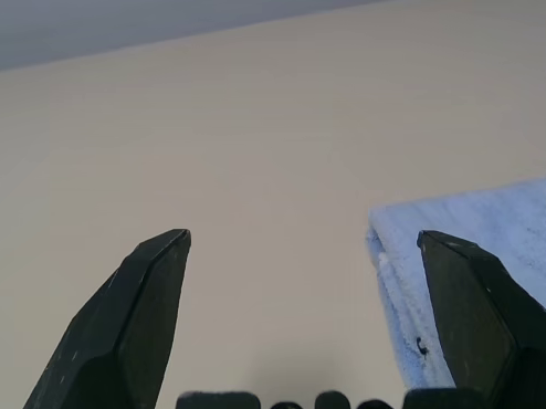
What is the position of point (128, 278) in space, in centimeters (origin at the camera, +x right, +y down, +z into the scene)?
(-3.1, 1.6, 9.3)

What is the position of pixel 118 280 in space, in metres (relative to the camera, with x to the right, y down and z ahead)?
(-0.033, 0.016, 0.093)

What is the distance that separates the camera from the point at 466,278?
9.9 centimetres

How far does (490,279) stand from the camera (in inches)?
3.70

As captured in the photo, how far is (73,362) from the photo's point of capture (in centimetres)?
7.1

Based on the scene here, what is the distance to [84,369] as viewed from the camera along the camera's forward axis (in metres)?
0.071

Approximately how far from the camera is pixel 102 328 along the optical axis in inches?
3.10

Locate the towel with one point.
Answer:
[527, 240]

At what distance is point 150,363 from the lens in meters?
0.092

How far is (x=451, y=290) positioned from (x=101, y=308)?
8.0cm

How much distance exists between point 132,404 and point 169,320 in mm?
27

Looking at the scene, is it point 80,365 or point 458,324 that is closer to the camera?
point 80,365

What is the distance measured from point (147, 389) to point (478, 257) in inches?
3.10

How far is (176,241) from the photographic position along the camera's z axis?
0.114 m

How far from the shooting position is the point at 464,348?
9.8cm

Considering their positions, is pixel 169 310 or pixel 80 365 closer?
pixel 80 365
